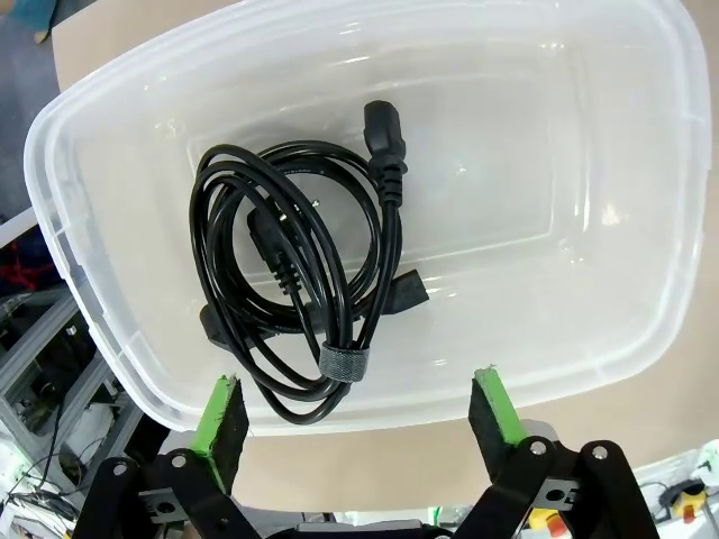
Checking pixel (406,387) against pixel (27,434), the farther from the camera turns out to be pixel (27,434).
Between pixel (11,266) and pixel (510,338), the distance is 1728 millimeters.
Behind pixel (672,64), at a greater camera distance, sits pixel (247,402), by 118 millimeters.
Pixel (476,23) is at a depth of 191 millimeters.
